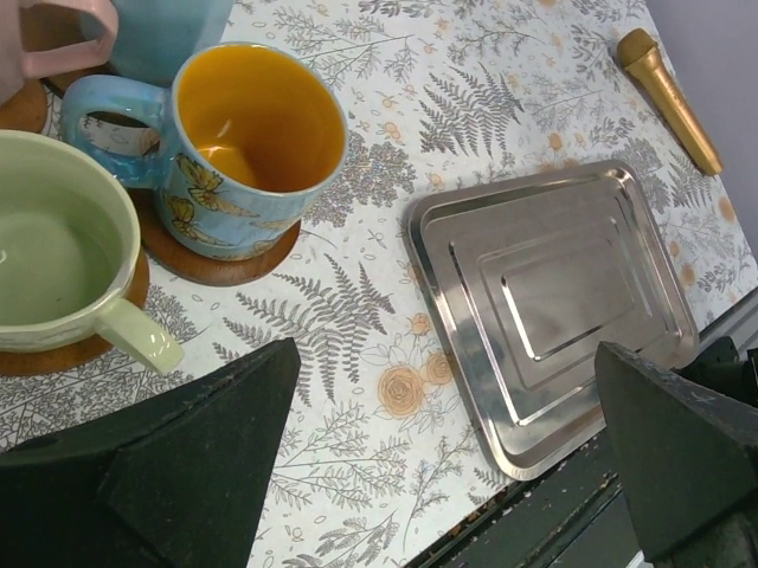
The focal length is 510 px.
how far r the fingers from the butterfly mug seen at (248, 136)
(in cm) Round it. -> It measures 25 centimetres.
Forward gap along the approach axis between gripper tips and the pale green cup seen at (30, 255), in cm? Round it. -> 11 centimetres forward.
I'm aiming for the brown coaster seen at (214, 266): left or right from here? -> That's left.
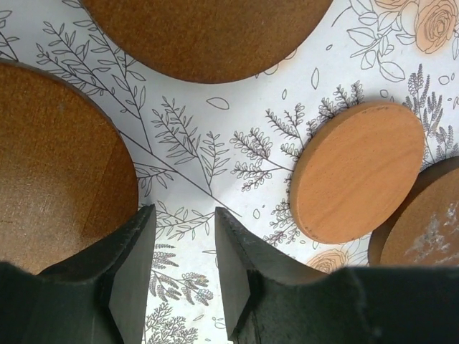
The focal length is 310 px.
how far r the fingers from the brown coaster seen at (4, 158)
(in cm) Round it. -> It measures 8 centimetres.
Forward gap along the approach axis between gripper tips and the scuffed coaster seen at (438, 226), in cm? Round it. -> 3 centimetres forward.
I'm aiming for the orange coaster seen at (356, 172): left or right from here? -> That's right.
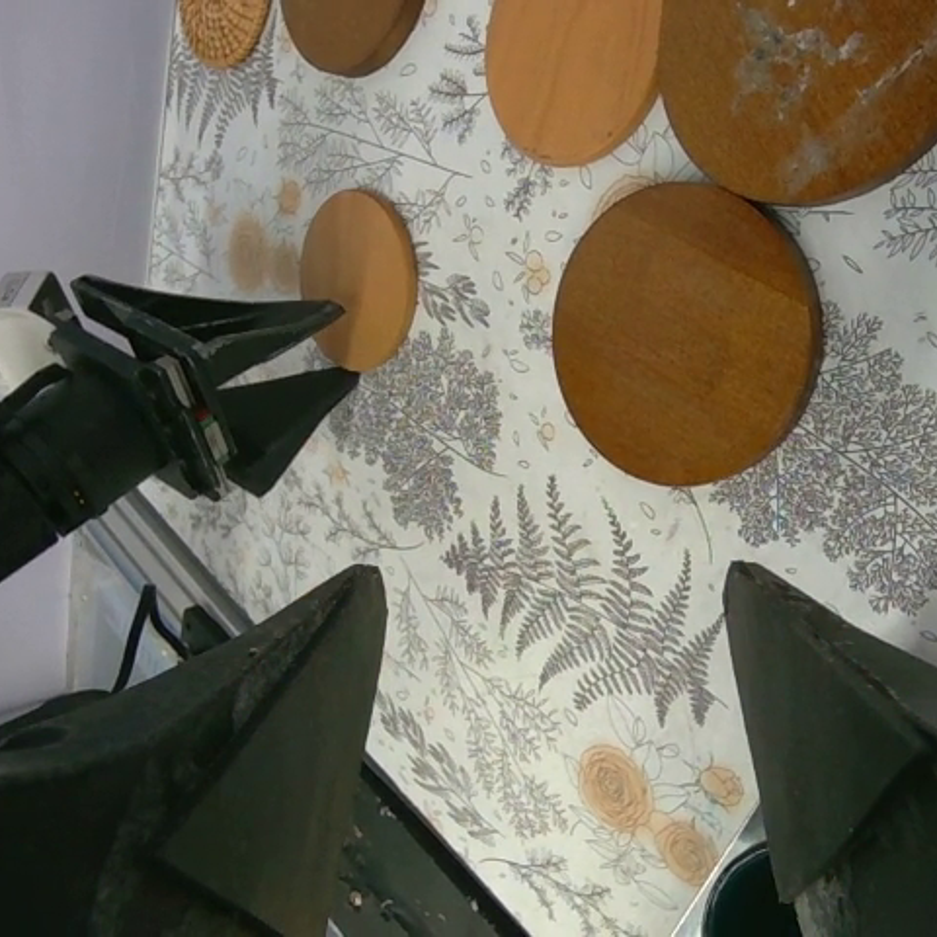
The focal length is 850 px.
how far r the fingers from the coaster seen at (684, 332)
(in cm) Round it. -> It measures 17 centimetres.
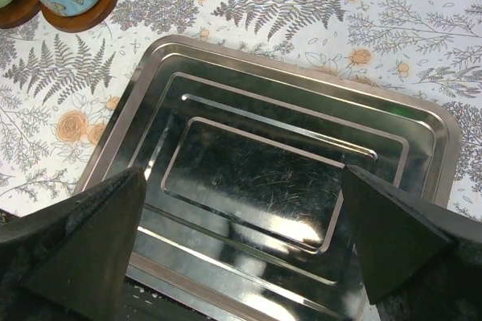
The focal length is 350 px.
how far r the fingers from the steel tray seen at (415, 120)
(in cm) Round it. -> It measures 26 centimetres.
